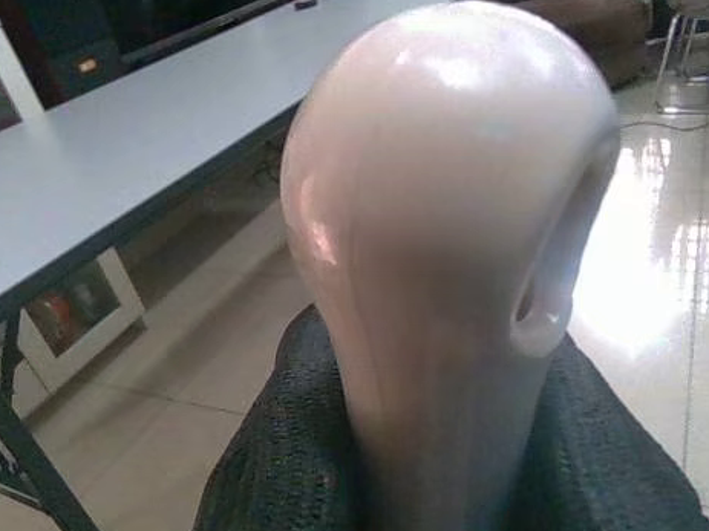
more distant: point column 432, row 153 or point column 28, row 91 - Point column 28, row 91
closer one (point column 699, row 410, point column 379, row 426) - Point column 379, row 426
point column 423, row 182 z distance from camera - 6.1 cm
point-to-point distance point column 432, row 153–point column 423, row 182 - 0.3 cm
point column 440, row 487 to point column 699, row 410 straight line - 108.1 cm
